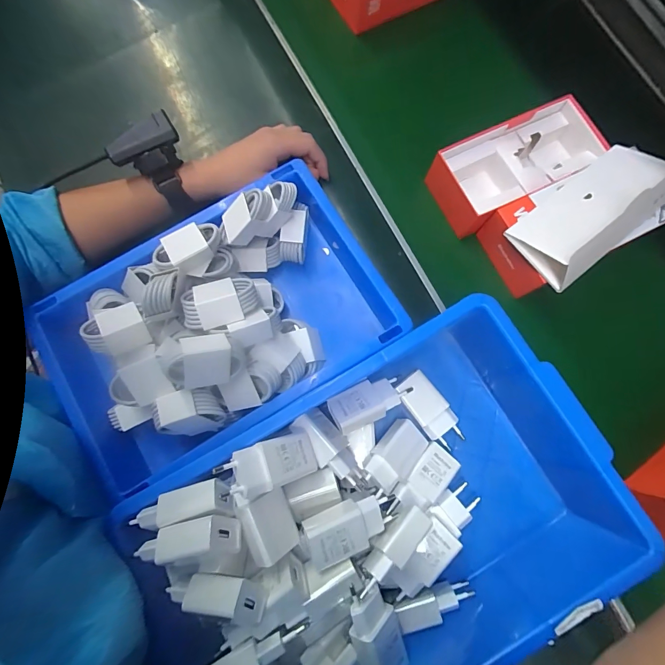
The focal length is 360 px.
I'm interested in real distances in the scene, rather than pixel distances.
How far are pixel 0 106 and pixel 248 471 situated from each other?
1.766 ft

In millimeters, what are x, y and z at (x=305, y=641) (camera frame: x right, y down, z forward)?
(-22, 249, 292)

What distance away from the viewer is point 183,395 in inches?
12.04

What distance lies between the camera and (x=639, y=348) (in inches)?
23.83

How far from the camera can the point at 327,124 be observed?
17.94 inches

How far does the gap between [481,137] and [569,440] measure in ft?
1.071

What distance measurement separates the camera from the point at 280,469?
28.2cm

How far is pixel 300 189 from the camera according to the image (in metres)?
0.373

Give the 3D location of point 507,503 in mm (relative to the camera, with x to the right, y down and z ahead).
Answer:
(174, 170, 361)

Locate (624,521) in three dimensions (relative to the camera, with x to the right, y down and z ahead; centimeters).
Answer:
(23.1, 15.0, 28.7)

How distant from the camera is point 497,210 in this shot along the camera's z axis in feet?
1.252

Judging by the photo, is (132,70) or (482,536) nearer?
(482,536)

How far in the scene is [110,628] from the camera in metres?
0.202

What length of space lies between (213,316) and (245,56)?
0.367m

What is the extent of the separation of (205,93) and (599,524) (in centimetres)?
63.1

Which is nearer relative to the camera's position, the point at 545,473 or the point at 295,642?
the point at 295,642

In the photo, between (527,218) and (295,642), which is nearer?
(295,642)

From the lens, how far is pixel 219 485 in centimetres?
27.8

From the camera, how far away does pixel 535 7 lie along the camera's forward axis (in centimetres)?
85.1

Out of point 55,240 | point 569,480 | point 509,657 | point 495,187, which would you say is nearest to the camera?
point 509,657

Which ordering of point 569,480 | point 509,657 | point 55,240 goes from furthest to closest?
point 55,240 > point 569,480 > point 509,657

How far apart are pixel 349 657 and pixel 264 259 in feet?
1.168

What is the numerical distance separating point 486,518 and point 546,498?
2.40 inches
